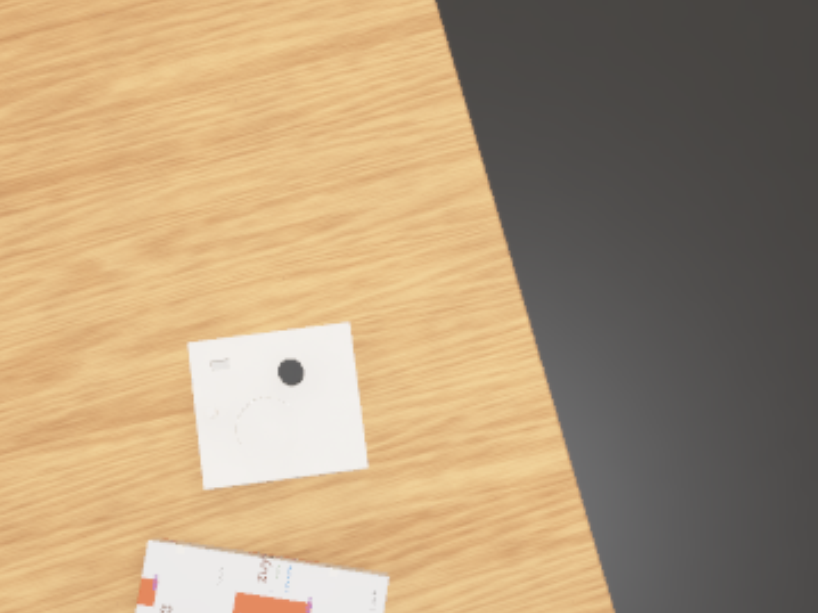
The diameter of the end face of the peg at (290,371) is 2.0 cm.
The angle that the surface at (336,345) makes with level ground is 0 degrees.
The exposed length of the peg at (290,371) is 2.2 cm.
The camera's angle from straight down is 8 degrees.
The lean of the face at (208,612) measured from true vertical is 90 degrees.
